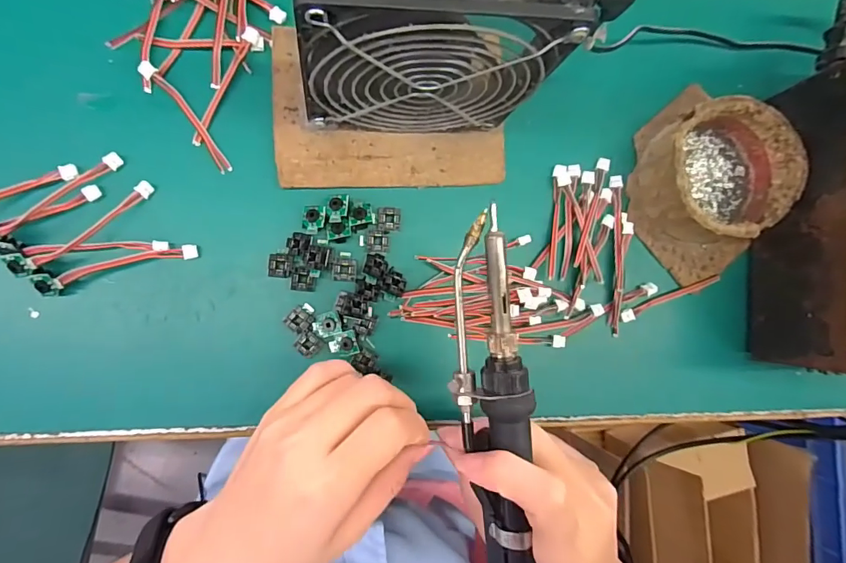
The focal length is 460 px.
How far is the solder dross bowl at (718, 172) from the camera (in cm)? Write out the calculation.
Opposite edges: (632, 170), (808, 170)
Actual span ≈ 11.3 cm
Apparent span = 808 - 632 = 176 px
Depth = focal length × actual span / apparent span = 460 × 11.3 / 176 = 29.5 cm
